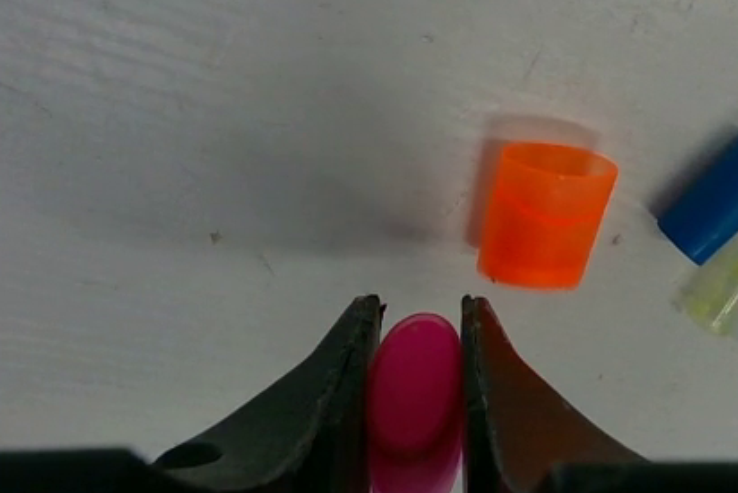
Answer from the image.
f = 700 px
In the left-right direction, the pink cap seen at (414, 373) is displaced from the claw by 0.3 cm left.
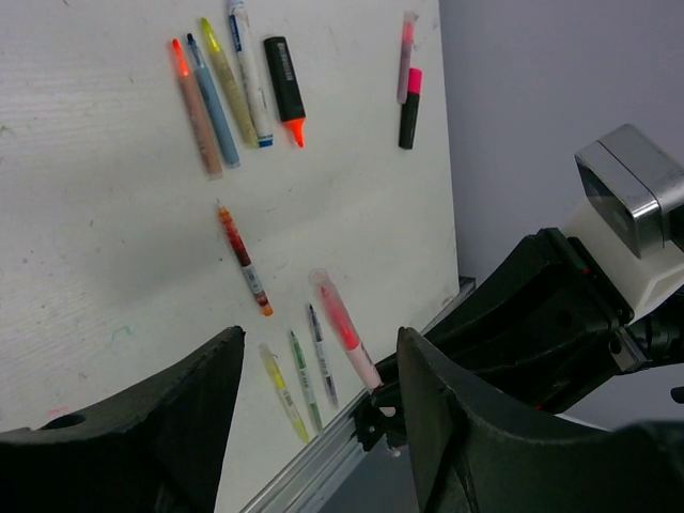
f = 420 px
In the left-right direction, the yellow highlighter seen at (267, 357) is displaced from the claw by 7.2 cm left.
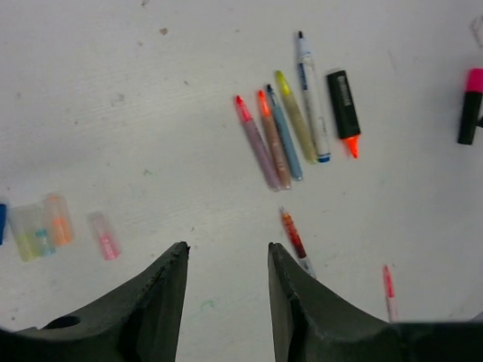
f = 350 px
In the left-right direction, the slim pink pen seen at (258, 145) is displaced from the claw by 1.5 cm right.
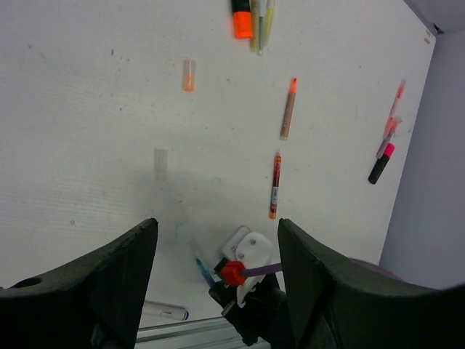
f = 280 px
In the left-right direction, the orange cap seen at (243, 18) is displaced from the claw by 1.9 cm right.
